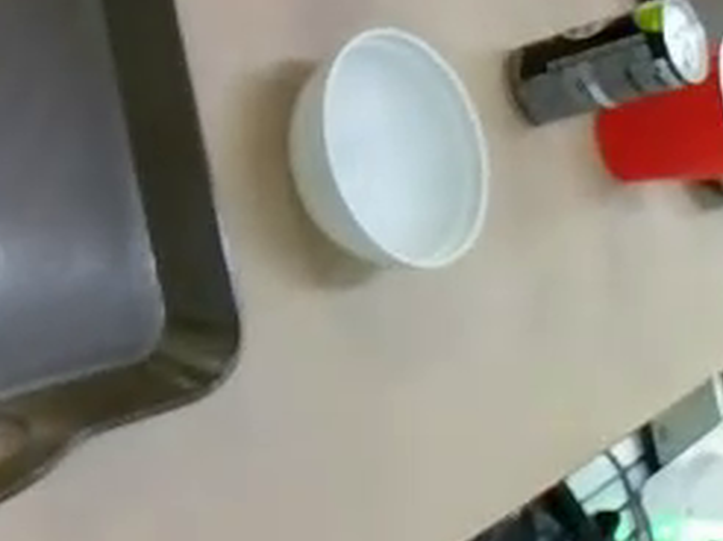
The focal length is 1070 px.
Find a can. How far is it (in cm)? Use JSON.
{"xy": [645, 51], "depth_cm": 55.4}
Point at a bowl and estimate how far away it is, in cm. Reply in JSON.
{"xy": [392, 169], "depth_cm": 52.5}
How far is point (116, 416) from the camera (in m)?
0.383
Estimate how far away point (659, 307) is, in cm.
75.5
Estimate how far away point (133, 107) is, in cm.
43.5
